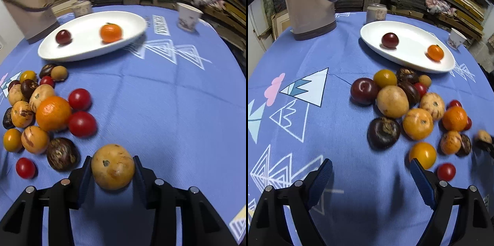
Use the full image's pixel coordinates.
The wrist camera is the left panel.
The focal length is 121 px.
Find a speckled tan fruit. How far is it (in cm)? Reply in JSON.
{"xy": [113, 167], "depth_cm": 9.7}
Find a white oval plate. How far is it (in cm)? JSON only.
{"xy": [82, 52], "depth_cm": 15.3}
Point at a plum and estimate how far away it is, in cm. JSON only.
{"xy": [63, 37], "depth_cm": 20.0}
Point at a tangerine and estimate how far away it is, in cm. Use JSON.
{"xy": [111, 32], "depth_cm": 17.0}
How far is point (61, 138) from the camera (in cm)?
13.3
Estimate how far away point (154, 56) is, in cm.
17.7
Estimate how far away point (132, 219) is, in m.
0.108
